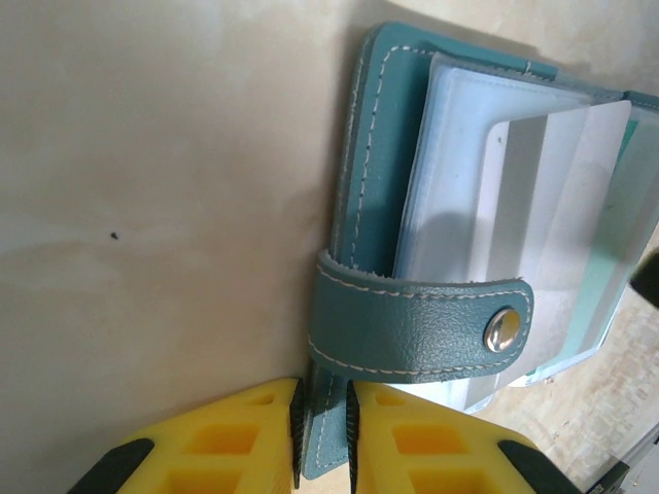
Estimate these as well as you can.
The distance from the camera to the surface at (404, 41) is 7.0 centimeters.
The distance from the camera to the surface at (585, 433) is 30.0 centimeters.
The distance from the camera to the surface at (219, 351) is 7.8 centimeters.
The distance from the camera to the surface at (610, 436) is 36.7 centimeters.
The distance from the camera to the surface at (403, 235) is 8.2 centimeters.
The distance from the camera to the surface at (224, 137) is 6.3 centimeters.
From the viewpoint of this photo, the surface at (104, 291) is 6.1 centimeters away.
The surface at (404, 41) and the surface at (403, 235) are 3.5 centimeters apart.
